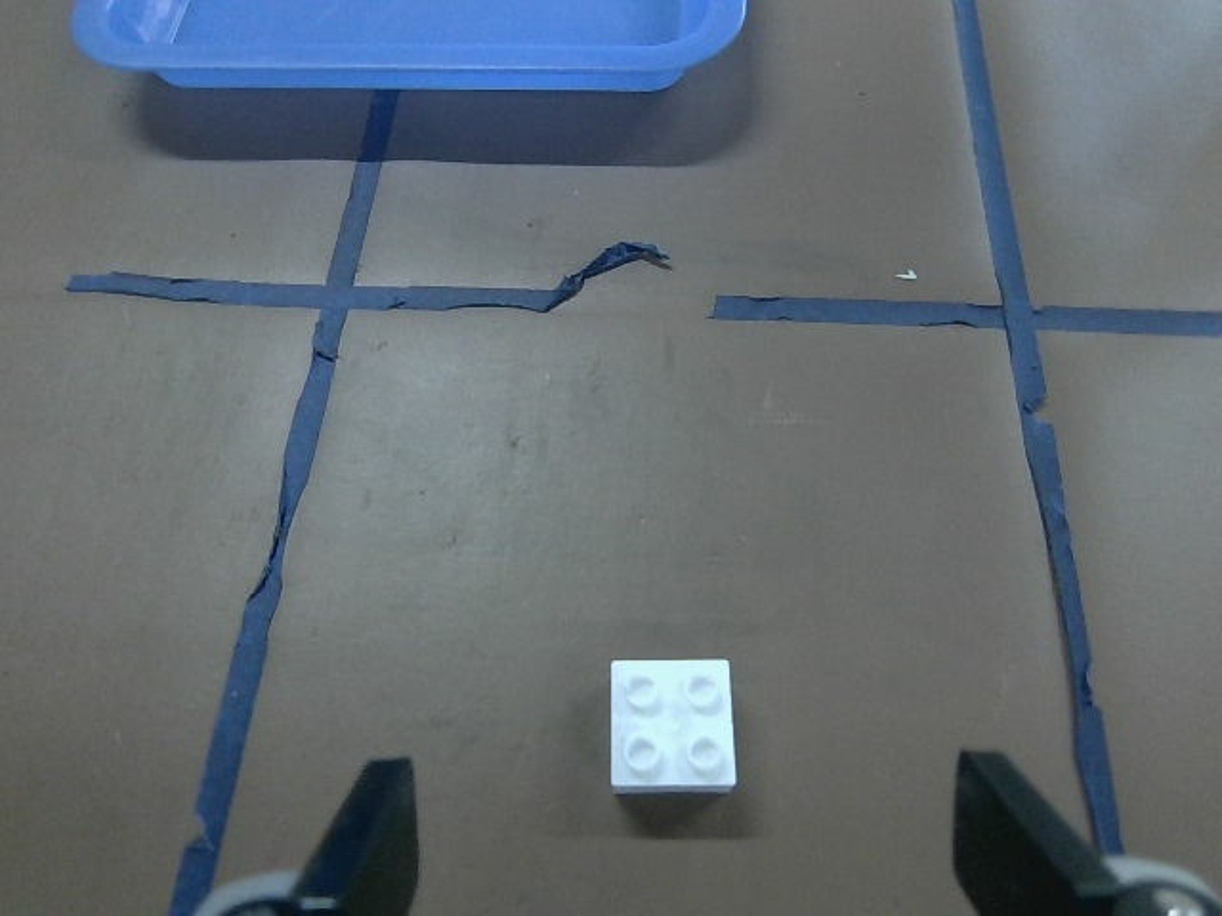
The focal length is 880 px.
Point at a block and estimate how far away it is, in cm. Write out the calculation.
Position in the image: (673, 710)
Edge pixels: (674, 661), (674, 791)
Span in the image = 791 - 661 = 130 px
True span ~ 3.2 cm
Depth = focal length * true span / span in the image = 880 * 3.2 / 130 = 21.7 cm
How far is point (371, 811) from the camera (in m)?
0.126
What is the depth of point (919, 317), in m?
0.307
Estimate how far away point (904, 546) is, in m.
0.270
